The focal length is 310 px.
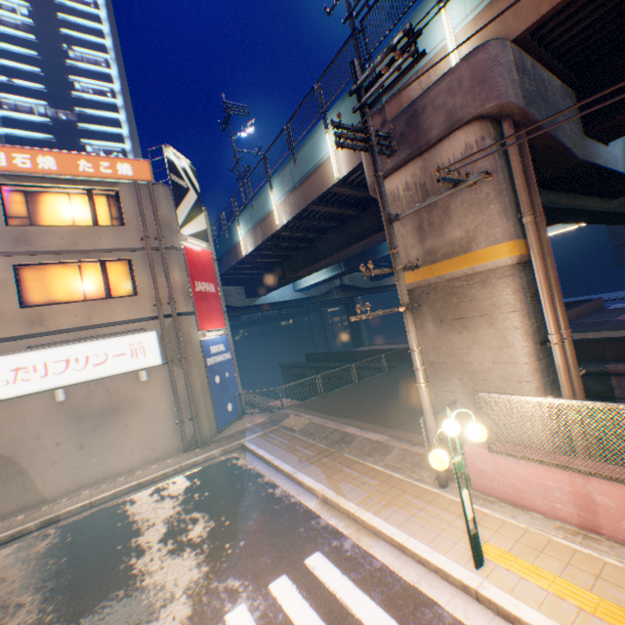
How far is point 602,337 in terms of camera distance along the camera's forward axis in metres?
17.4

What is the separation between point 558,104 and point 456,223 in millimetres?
4019

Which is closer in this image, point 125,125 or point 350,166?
point 350,166

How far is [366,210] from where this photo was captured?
15.6m

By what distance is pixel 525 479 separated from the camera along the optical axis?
18.9 feet

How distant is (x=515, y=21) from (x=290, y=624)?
1203 cm

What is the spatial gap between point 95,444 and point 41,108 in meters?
42.9

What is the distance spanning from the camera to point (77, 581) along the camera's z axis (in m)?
6.70

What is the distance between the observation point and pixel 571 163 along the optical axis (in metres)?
8.32

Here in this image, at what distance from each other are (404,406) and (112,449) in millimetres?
11419

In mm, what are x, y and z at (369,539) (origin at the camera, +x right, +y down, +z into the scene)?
(1128, 4481, 6168)

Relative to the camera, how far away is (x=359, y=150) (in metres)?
7.34

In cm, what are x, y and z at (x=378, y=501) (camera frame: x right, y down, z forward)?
(148, 424, 701)

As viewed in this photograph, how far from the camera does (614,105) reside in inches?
315

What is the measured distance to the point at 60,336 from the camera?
11.5 m

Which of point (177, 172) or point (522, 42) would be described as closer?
point (522, 42)

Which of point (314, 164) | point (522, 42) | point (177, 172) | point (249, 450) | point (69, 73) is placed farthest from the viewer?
point (69, 73)

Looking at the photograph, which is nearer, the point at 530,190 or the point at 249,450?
the point at 530,190

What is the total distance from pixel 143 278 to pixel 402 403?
12.1 m

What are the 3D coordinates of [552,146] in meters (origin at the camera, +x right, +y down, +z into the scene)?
(5.92, -4.08, 7.71)

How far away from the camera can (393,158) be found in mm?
8727

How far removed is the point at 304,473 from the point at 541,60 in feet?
39.9

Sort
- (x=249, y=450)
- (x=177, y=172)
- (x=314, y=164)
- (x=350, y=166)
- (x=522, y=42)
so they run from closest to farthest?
(x=522, y=42)
(x=350, y=166)
(x=249, y=450)
(x=314, y=164)
(x=177, y=172)
